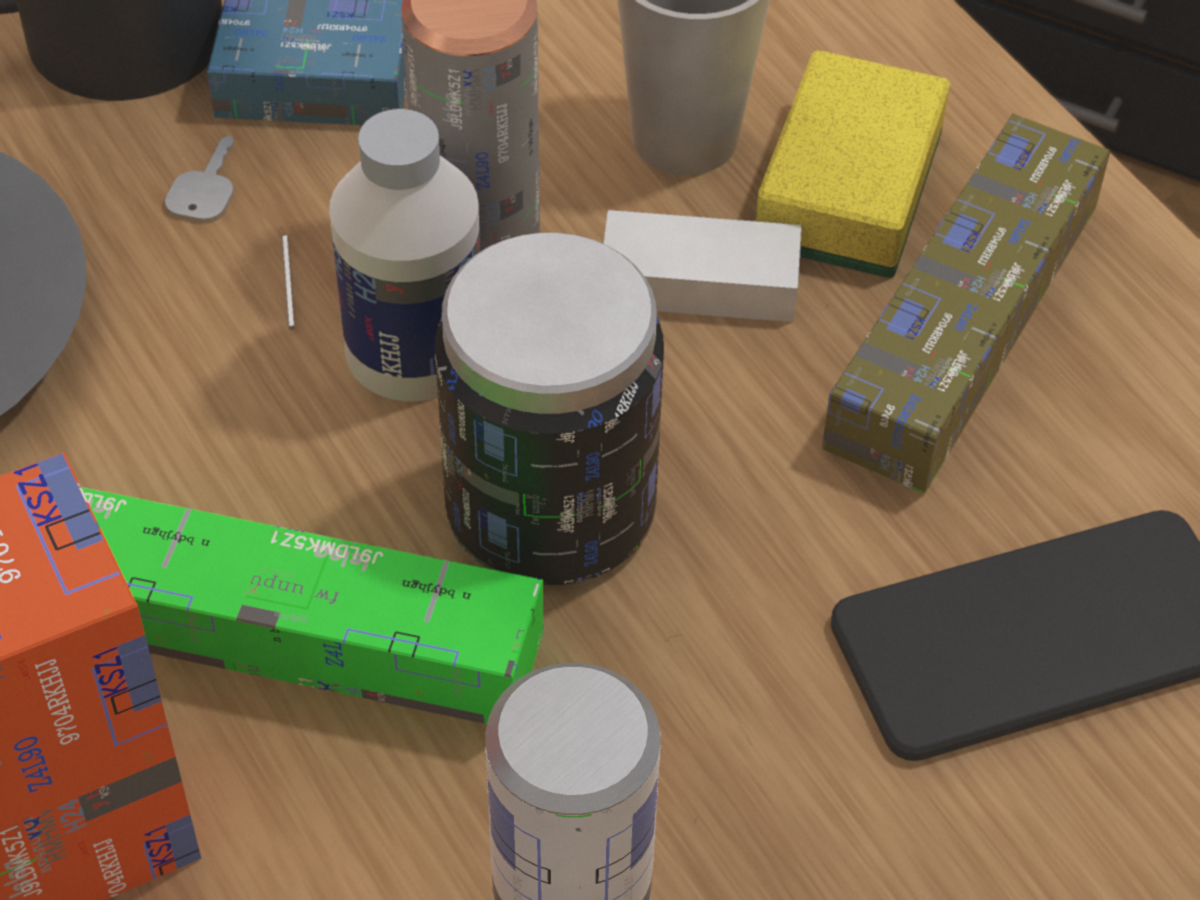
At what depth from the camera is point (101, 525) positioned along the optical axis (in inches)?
34.17

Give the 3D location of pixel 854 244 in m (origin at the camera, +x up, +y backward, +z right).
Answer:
(0.087, -0.989, 0.108)

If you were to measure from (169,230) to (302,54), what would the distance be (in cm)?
10.1

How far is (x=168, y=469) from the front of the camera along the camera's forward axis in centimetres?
93.1

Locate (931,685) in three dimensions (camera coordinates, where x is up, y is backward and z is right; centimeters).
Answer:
(-8.7, -86.3, 12.3)

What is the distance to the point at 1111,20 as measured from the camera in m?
1.962

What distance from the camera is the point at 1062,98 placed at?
2.048 metres

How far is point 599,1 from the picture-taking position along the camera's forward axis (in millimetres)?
1107

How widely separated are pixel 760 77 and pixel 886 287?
139 millimetres

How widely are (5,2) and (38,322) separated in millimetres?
188

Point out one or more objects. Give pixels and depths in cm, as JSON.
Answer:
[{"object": "sponge", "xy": [854, 160], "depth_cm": 99.7}]

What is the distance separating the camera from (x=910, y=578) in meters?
0.903

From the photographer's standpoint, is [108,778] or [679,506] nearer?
[108,778]

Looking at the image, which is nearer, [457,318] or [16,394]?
[457,318]

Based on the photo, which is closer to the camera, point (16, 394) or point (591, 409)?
point (591, 409)

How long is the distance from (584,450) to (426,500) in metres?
0.115

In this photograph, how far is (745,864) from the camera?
2.708 feet

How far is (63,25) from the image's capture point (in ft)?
3.379
